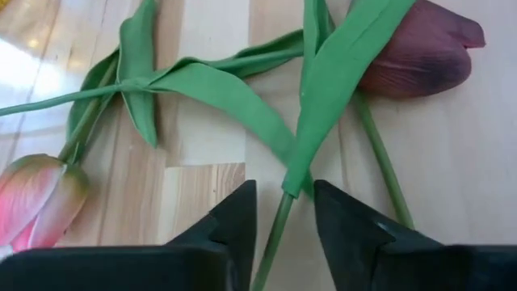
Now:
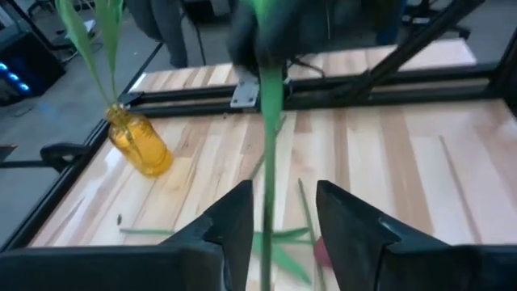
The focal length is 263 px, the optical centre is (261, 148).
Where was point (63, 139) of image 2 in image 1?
out of view
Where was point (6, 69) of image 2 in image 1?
out of view
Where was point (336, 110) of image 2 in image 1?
out of view
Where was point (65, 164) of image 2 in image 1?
out of view
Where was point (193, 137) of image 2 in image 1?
out of view
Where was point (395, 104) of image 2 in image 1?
out of view
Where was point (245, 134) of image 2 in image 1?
out of view
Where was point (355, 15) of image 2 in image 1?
moved
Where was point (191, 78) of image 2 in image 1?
out of view
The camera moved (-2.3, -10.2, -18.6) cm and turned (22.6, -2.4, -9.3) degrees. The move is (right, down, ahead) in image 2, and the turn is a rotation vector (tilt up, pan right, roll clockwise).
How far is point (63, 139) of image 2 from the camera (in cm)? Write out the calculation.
Same point in image 1: out of view, so can't triangulate
Depth ≈ 219.5 cm
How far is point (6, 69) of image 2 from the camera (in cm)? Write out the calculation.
Same point in image 1: out of view, so can't triangulate
Depth ≈ 260.8 cm
